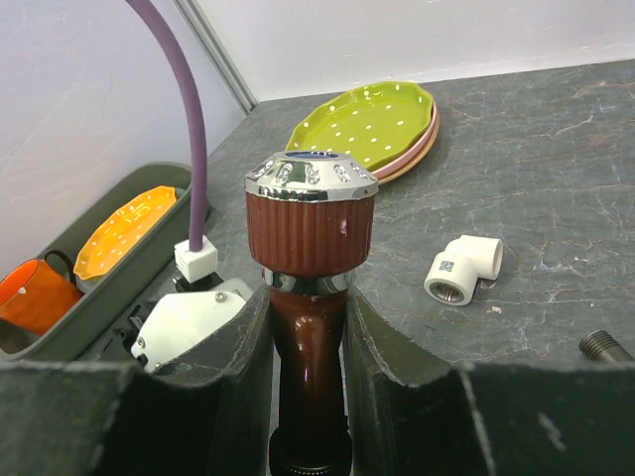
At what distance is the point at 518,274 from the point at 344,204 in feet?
0.88

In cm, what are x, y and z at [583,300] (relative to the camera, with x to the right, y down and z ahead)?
(19.5, 4.5, 27.9)

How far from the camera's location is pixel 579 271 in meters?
0.29

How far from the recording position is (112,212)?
0.70m

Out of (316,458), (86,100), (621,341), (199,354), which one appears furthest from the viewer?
(86,100)

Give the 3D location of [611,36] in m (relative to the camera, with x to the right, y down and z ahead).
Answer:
(0.342, -0.234, 0.445)

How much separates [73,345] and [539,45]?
705mm

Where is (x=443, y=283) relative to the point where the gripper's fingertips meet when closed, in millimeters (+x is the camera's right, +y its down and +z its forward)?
(102, 14, 156)

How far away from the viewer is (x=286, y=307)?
0.372ft

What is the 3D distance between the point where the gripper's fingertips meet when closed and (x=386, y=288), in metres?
0.23

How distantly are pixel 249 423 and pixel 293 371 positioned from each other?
40 millimetres

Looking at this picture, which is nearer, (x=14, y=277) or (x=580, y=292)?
(x=580, y=292)

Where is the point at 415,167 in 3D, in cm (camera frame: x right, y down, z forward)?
(11.9, -8.6, 46.4)

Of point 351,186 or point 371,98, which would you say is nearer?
point 351,186

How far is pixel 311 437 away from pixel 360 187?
2.90 inches

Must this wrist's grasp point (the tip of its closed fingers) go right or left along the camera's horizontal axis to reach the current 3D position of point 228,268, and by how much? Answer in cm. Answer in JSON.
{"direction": "left", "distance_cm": 10.8}

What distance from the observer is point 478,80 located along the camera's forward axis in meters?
0.53

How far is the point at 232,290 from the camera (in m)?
0.21

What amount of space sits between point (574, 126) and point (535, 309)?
22.4 cm

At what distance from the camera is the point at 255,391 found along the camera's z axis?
82 millimetres

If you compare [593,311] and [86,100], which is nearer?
[593,311]

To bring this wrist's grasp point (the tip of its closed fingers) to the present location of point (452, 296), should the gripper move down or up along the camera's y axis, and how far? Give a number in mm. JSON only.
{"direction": "down", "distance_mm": 26}

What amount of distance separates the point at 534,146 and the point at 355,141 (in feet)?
0.66

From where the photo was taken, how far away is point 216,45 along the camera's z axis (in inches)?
31.49

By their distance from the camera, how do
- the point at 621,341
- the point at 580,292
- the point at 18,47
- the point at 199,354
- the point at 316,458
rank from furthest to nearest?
the point at 18,47, the point at 580,292, the point at 621,341, the point at 316,458, the point at 199,354

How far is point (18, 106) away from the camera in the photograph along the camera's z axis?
59.9 centimetres

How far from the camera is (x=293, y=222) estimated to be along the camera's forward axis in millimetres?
101
